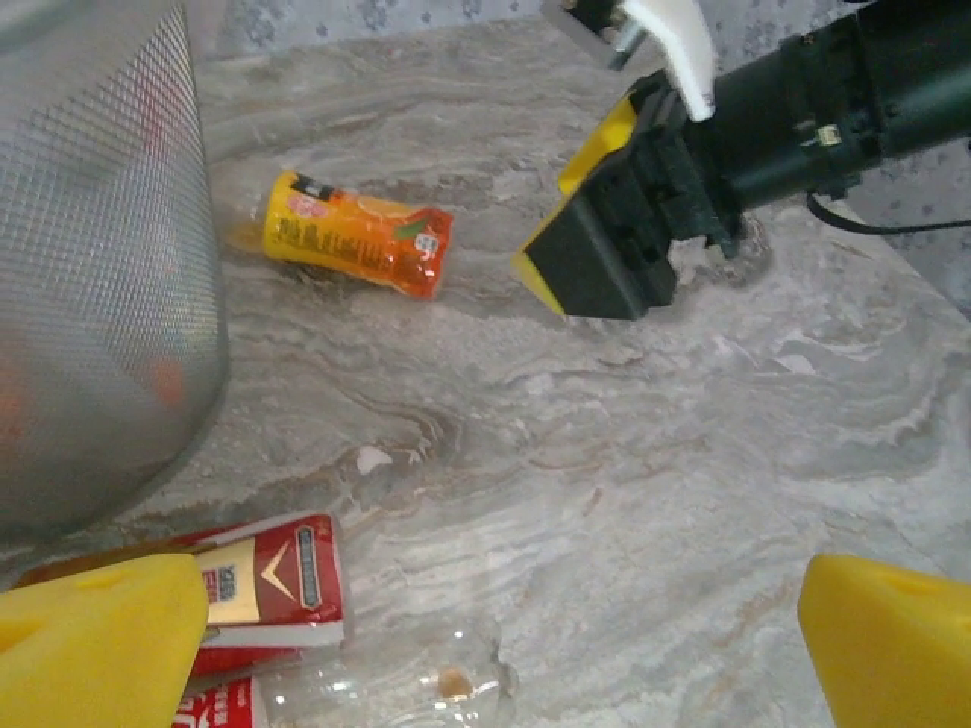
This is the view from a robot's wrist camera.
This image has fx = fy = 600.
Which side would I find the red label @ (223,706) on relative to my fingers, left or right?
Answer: Left
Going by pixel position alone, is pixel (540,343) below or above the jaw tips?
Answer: Above
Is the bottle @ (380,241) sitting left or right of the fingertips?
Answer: Left
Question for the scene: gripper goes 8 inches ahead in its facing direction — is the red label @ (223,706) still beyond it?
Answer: Nope
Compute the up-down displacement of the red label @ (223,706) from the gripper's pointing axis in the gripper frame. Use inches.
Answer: Down by 6.6 inches
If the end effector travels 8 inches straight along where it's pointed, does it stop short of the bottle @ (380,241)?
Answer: Yep
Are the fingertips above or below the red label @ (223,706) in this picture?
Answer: Above
